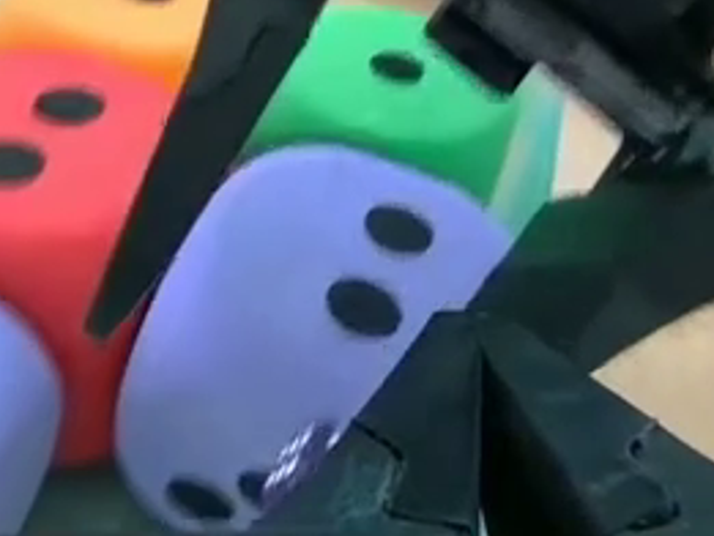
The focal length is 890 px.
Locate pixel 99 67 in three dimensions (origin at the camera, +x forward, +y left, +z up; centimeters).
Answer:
(23.8, 6.9, 5.5)

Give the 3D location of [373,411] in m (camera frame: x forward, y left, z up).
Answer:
(0.080, -0.002, -0.013)

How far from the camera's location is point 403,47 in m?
0.28

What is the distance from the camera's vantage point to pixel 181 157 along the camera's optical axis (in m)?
0.13

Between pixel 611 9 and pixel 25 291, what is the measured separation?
13.6cm

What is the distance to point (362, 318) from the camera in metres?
0.19

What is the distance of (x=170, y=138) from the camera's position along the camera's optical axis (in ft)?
0.43

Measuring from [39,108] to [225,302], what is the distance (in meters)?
0.08

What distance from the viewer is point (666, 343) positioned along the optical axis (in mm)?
315

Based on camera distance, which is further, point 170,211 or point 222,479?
point 222,479

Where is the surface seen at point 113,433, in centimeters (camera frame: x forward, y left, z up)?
(22.3, 5.9, -4.0)

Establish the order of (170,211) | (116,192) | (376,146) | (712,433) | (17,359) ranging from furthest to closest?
1. (712,433)
2. (376,146)
3. (116,192)
4. (17,359)
5. (170,211)

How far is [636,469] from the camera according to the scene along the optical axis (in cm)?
6.8

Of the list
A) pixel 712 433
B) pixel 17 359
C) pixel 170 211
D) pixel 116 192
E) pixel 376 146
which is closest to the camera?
pixel 170 211

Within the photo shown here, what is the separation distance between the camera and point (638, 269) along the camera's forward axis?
0.14m

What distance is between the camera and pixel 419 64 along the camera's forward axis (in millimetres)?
270

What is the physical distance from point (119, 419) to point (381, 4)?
31.9 cm

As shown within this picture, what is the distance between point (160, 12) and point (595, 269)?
179 mm

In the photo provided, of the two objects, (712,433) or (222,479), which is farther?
(712,433)

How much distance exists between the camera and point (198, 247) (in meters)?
0.20

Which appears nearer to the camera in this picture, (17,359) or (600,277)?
(600,277)

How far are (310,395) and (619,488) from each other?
0.12m
